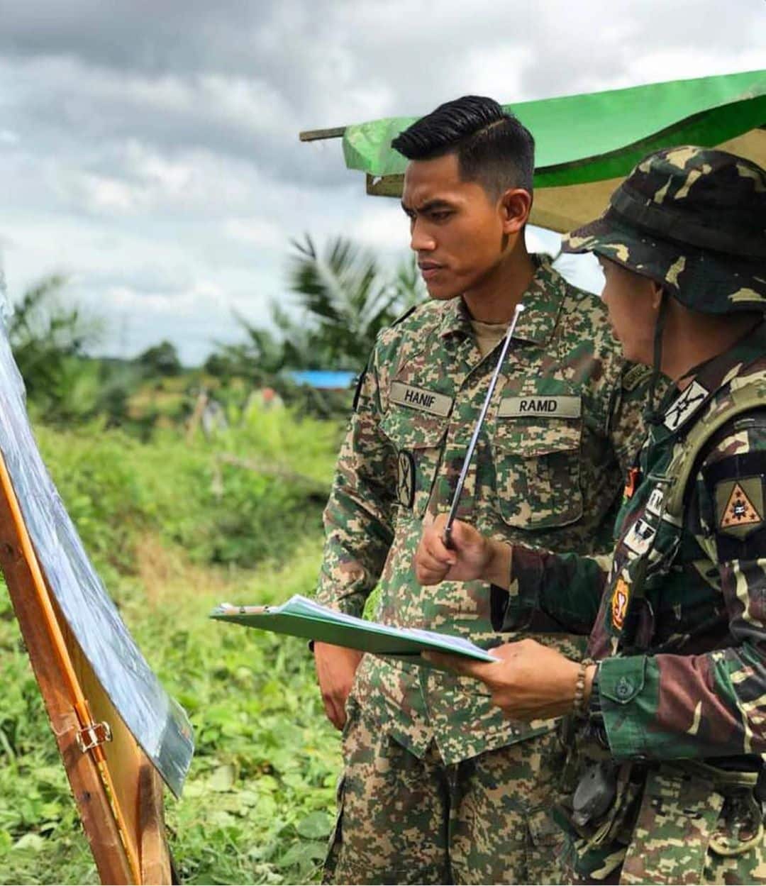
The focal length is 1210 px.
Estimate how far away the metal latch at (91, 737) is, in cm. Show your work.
Endpoints: (78, 744), (110, 727)
Physical span ≈ 4.5 cm
Apparent span = √((110 - 78)² + (744 - 727)²) = 36 px
Distance from the camera = focal length × physical span / apparent span = 1210 × 4.5 / 36 = 151.2 cm
